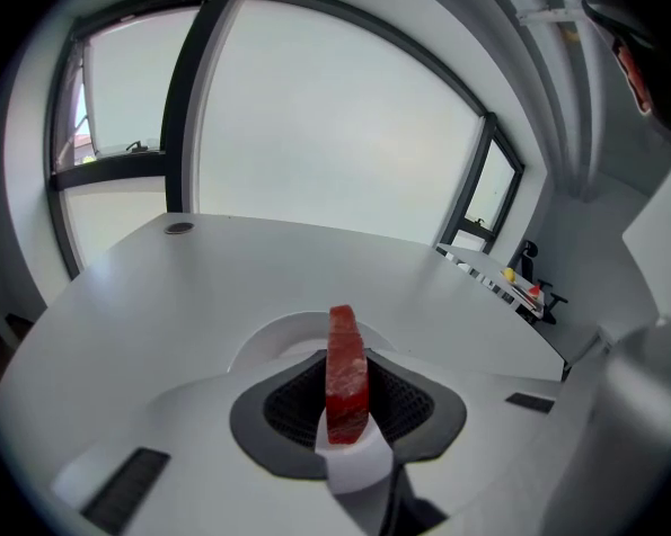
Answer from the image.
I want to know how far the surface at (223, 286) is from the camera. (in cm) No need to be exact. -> Approx. 22 cm
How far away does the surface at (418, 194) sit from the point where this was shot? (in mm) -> Approx. 953 mm
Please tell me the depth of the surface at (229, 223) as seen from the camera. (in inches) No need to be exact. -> Approx. 15 in
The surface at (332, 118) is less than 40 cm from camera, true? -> No
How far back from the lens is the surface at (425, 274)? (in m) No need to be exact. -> Approx. 0.41 m
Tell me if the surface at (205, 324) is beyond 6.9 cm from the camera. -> Yes
